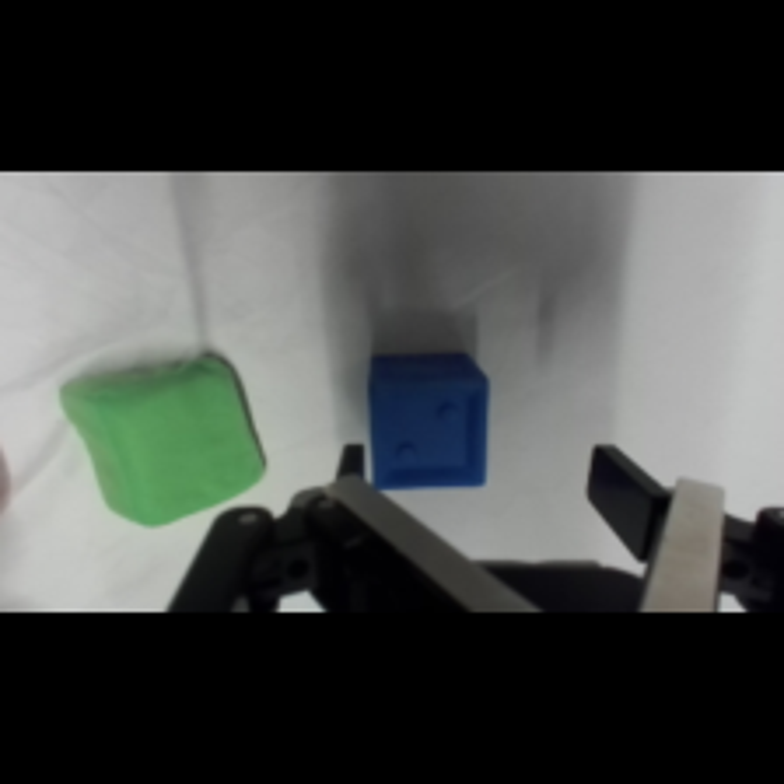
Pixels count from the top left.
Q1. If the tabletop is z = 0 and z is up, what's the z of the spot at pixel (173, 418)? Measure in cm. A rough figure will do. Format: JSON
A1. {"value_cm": 3}

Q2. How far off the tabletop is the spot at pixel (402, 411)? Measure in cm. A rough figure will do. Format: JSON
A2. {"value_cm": 5}

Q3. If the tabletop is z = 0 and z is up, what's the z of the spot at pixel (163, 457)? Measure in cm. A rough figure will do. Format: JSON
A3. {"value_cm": 4}

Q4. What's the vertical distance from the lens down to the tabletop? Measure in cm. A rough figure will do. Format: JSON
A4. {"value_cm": 23}

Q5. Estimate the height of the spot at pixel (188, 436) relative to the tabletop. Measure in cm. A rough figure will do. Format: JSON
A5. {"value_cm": 3}

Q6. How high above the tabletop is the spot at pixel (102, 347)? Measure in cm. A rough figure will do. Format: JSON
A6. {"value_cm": 0}

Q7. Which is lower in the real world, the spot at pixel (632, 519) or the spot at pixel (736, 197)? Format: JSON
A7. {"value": "spot at pixel (736, 197)"}

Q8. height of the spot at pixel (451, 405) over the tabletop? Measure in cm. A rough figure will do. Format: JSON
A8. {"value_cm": 5}

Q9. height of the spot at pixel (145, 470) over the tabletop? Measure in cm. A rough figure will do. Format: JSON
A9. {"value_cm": 4}

